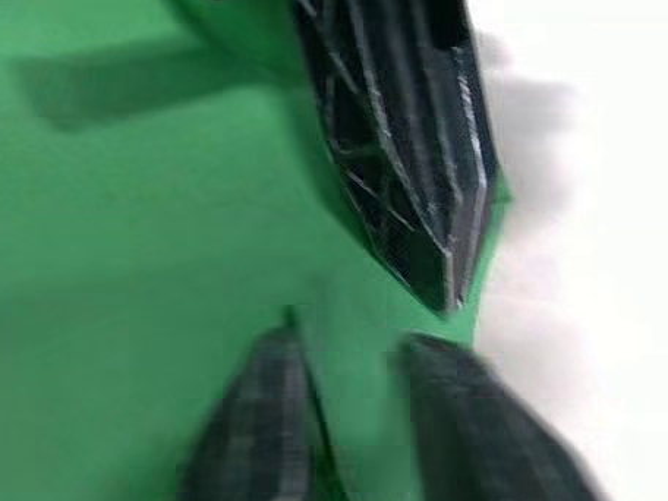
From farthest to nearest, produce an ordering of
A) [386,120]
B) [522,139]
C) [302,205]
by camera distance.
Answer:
[522,139]
[302,205]
[386,120]

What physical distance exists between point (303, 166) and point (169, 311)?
0.047m

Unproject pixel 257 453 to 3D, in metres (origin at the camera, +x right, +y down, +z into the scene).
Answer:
(-0.009, 0.024, 0.067)

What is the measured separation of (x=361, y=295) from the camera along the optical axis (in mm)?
122

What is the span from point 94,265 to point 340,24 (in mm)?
62

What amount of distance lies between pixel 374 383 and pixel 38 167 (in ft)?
0.257

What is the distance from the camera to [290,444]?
0.068 m

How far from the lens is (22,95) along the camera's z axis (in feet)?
0.377

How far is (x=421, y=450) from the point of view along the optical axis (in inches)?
3.22

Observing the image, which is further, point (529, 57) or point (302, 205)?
point (529, 57)

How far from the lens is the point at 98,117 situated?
0.119 metres

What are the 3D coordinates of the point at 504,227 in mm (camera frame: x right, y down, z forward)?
(45, -6, 152)

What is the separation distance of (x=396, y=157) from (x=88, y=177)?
61 mm

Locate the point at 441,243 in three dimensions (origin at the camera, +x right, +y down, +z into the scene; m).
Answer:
(0.020, -0.001, 0.110)

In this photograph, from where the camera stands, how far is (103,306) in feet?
0.332

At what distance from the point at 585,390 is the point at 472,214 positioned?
5.9 cm

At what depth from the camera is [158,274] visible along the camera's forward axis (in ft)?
0.354

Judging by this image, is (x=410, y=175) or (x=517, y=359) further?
(x=517, y=359)

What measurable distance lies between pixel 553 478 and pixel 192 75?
109 millimetres

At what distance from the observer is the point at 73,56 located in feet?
0.397

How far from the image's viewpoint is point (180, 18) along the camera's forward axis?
13.4 centimetres

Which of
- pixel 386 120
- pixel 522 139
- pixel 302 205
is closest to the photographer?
pixel 386 120

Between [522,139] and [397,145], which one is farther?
[522,139]
